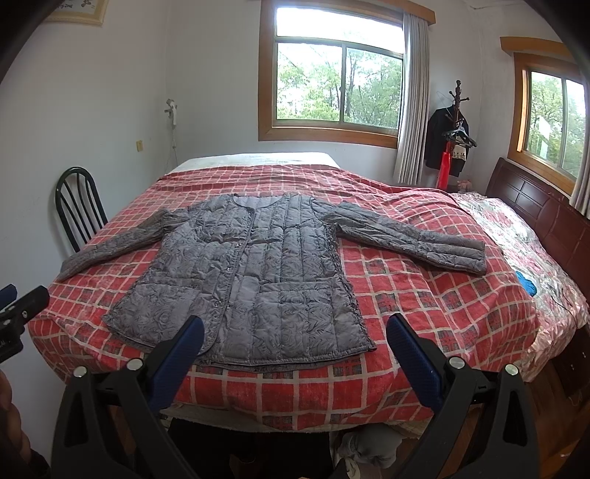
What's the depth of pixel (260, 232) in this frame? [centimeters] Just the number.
52.9
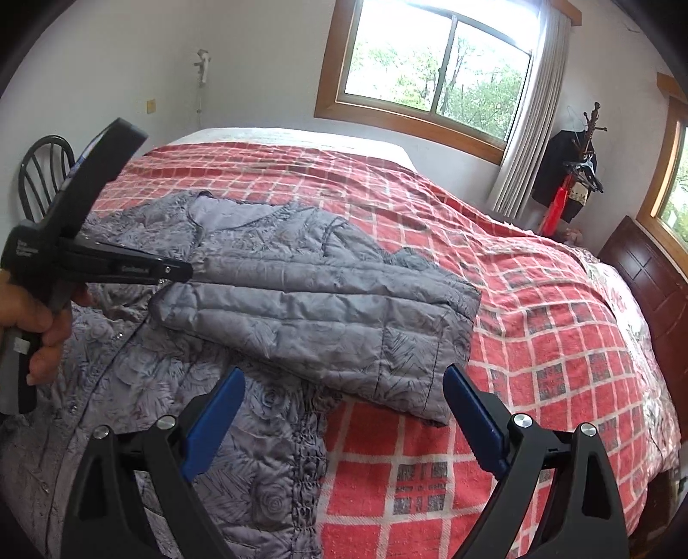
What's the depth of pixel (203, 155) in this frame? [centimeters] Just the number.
62.3
